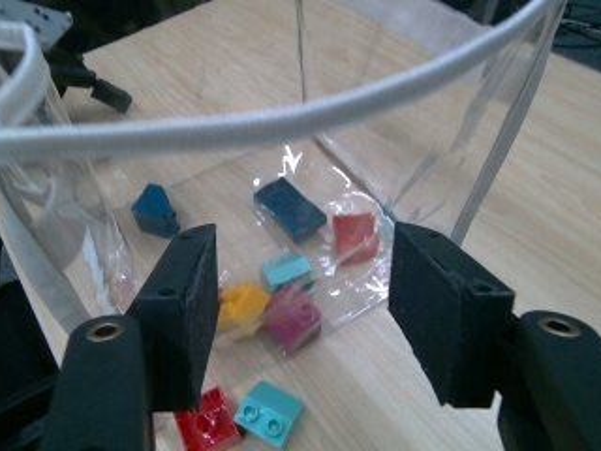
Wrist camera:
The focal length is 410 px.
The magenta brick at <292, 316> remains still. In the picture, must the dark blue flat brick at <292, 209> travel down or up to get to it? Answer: down
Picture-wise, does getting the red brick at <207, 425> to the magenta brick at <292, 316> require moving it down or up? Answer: up
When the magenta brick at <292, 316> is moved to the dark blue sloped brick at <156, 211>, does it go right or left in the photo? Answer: left
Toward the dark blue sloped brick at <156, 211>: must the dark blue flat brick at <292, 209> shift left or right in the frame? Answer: left
